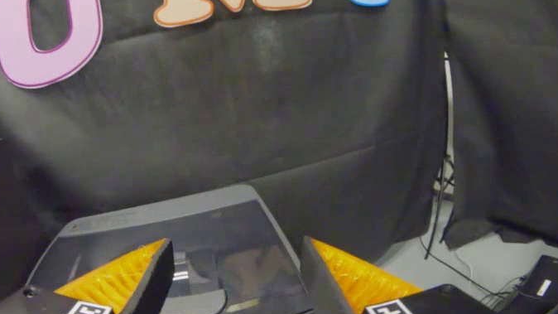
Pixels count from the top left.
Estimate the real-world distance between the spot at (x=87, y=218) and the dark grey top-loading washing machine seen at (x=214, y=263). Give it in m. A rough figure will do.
0.27
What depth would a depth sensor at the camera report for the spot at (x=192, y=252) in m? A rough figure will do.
0.30
